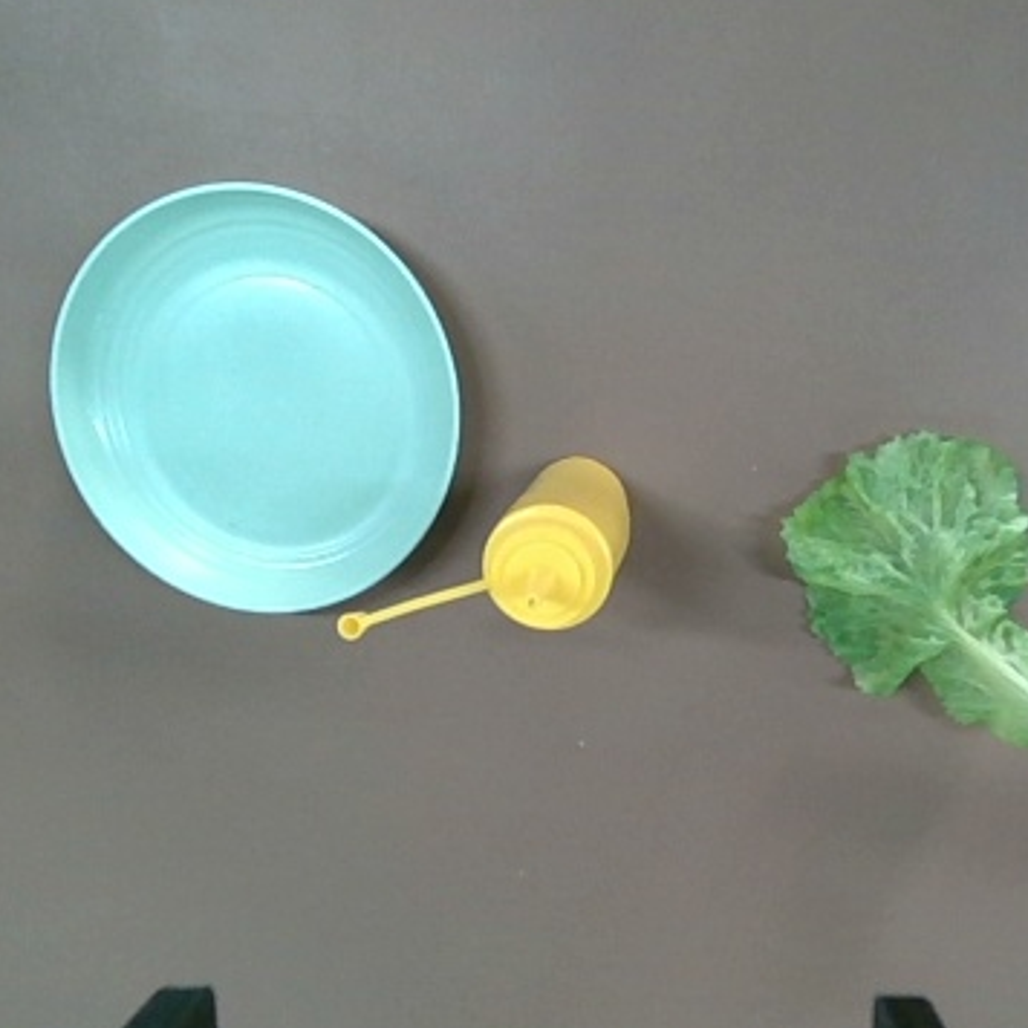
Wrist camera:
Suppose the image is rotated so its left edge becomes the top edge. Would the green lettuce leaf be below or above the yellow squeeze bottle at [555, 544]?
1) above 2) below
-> 2
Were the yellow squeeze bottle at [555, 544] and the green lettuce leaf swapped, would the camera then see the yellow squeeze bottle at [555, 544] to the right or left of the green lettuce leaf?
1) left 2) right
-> 2
